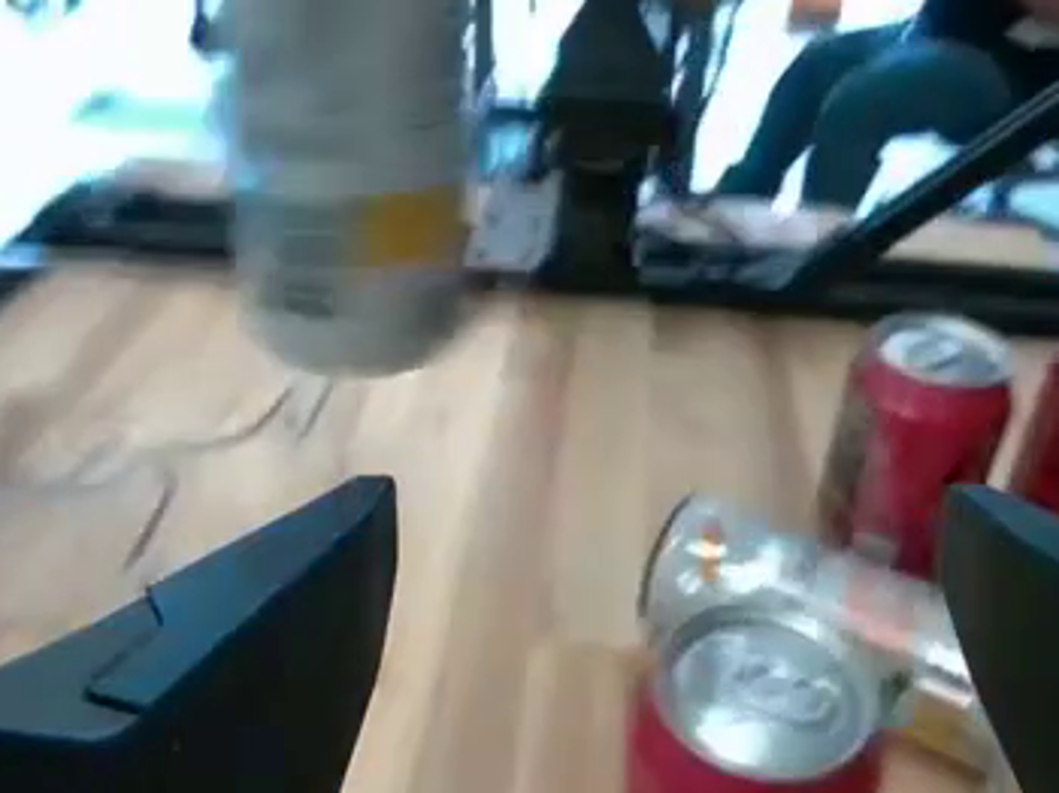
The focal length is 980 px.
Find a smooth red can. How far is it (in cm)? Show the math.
Pixel: (760, 703)
Endpoints: (631, 745), (878, 766)
Span in the image = sqrt((878 - 631)^2 + (766 - 745)^2) = 248 px
True span: about 5.9 cm
Depth = focal length * true span / span in the image = 980 * 5.9 / 248 = 23.3 cm
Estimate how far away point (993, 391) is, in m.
0.37
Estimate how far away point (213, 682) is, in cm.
6.4
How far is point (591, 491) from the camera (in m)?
0.49
